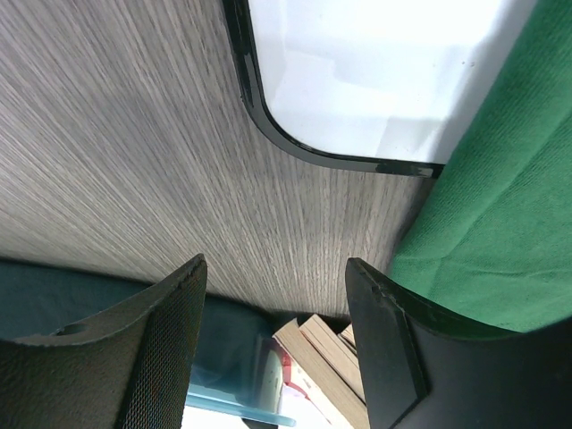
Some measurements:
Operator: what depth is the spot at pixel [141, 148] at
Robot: 4.8 inches.
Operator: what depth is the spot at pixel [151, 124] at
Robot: 4.4 inches.
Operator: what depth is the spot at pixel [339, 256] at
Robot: 6.9 inches.
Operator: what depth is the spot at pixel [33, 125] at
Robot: 4.8 inches.
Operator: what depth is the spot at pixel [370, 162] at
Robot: 4.1 inches.
